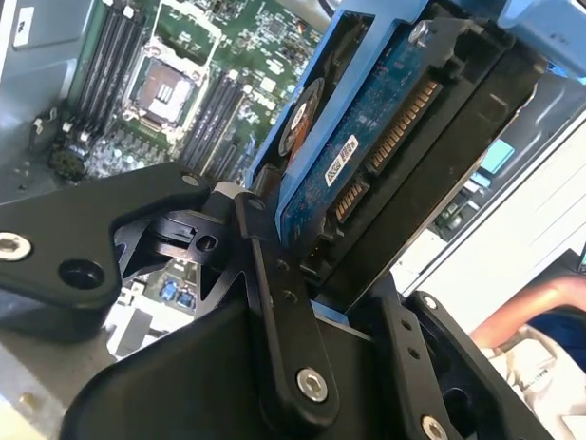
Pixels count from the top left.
For this image, determine the depth of the disk near (404, 132). Answer in m. Round it. -> 0.09
how far away is the disk near (404, 132) from the blue bracket near (538, 24)
Answer in m. Round it. -> 0.03
What's the 3D distance the point at (233, 203) to the point at (241, 370) (m)? Round it. -> 0.06
Is the point at (571, 65) farther from the camera than the point at (574, 125), or is it the other way around? -> point at (574, 125)
Please tell me the depth of the blue bracket near (538, 24) as seen from the camera. Answer in m. Round it. -> 0.07
Of the point at (572, 28) and the point at (233, 203), which sits deeper in the scene? -> point at (233, 203)
How far is the point at (236, 402) from where the picture was taken (m)? Round it. -> 0.06
